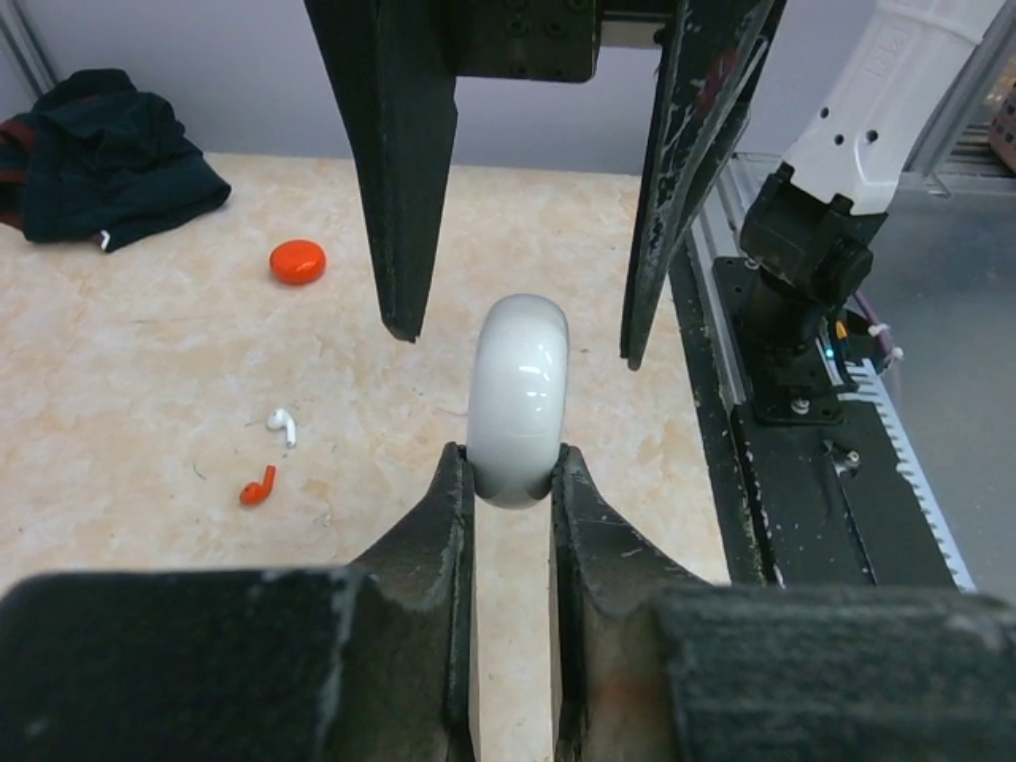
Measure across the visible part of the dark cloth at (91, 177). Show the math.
Real size ≈ 19.4 cm
Endpoints: (19, 228), (175, 119)
Apparent size = √((175 - 19)² + (228 - 119)²) = 190 px
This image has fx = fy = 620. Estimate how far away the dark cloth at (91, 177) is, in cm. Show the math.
Depth = focal length · real size / apparent size = 620 · 19.4 / 190 = 63.3 cm
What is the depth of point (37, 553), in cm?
38.5
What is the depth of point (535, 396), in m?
0.125
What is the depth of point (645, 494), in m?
0.434
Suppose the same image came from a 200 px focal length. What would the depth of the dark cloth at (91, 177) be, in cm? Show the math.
Depth = focal length · real size / apparent size = 200 · 19.4 / 190 = 20.4 cm
